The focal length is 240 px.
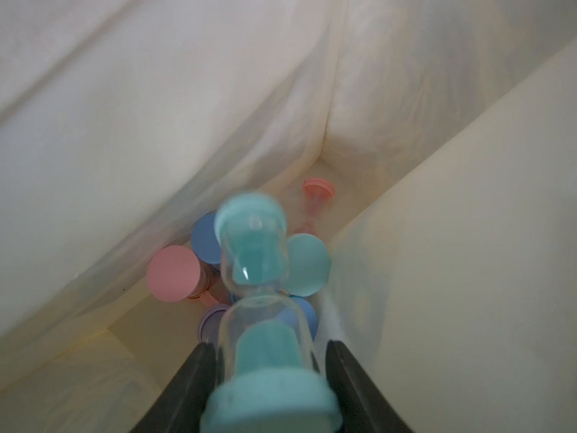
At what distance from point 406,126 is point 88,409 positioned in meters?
0.308

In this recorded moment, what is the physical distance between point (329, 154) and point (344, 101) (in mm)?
68

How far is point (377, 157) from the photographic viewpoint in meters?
0.259

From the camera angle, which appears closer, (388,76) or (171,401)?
(171,401)

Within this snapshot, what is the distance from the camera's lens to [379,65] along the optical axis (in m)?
0.189

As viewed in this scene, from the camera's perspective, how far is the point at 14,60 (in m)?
0.043

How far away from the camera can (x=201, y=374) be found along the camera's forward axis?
0.251 ft

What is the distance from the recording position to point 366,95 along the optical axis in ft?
0.705

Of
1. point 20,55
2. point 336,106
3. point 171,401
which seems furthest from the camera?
point 336,106

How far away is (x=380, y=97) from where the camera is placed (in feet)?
0.680

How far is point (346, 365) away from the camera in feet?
0.261

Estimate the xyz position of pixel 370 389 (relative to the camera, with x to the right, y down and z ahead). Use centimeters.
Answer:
(2.3, 4.5, 7.0)

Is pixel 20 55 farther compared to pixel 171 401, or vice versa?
pixel 171 401

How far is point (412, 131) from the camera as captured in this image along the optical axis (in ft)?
0.660

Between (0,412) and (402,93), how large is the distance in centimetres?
32.4

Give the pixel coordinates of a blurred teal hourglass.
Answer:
(255, 262)

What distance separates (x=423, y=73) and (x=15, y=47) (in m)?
0.196

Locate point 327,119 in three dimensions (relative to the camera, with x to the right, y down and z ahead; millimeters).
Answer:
(39, -92, 250)
